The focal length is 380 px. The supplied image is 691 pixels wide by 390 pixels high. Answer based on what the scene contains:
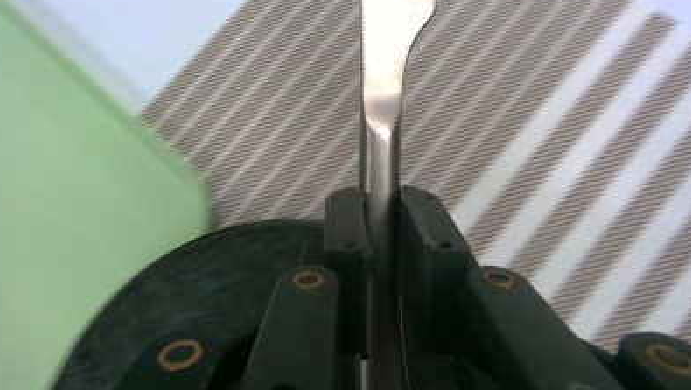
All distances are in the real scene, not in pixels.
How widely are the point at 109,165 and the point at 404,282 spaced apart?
0.559 feet

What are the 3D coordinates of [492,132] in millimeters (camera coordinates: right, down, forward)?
(69, -30, 179)

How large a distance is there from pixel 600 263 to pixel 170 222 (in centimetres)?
19.8

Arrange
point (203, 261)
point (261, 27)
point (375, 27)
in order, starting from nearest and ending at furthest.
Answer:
point (375, 27) < point (203, 261) < point (261, 27)

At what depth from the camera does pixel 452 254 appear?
0.077 metres

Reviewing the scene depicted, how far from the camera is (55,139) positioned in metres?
0.195

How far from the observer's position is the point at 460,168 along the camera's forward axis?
177 millimetres

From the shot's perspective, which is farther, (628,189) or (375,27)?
(628,189)

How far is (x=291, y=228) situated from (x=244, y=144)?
0.189 feet

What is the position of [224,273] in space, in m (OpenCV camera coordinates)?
(-0.050, 0.033, 0.158)

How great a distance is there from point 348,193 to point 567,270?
0.121 meters

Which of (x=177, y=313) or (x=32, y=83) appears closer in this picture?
(x=177, y=313)

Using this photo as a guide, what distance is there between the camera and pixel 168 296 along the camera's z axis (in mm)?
157

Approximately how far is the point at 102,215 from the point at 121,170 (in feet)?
0.080

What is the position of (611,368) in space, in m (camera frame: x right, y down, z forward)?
(0.042, 0.027, 0.060)

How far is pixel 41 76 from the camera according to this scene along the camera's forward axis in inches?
7.91

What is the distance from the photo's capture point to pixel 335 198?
10.0cm

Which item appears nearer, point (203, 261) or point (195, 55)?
point (203, 261)

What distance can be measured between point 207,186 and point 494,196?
136 mm

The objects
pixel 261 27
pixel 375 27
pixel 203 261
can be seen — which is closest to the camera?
pixel 375 27

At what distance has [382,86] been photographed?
0.098m

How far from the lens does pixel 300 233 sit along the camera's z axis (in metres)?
0.156

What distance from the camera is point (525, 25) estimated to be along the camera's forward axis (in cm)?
18.7
